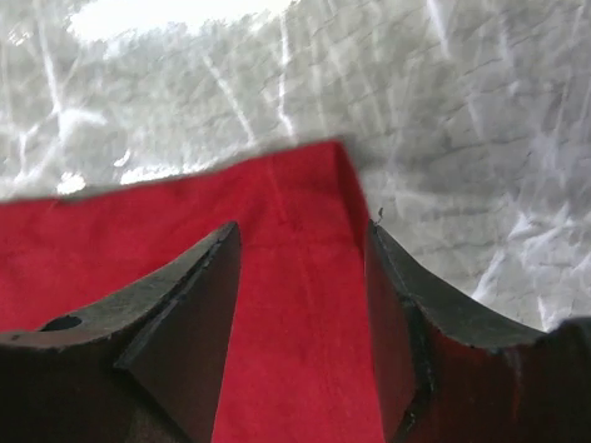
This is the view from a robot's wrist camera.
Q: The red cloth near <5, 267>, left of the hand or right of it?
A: I'd say left.
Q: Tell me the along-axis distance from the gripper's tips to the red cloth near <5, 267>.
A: About 0.031 m along the axis.
